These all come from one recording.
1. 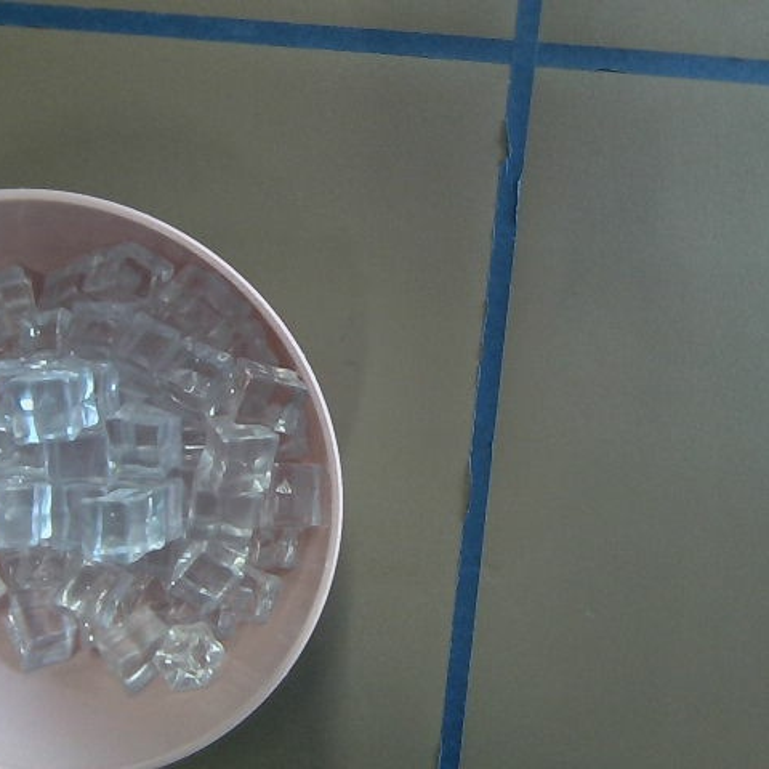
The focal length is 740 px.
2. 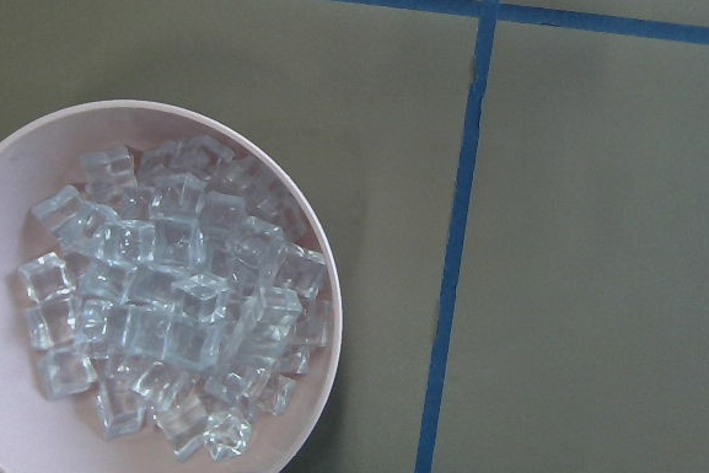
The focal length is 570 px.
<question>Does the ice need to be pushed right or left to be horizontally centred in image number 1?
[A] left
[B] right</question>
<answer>B</answer>
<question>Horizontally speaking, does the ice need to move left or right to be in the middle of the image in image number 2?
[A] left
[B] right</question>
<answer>B</answer>
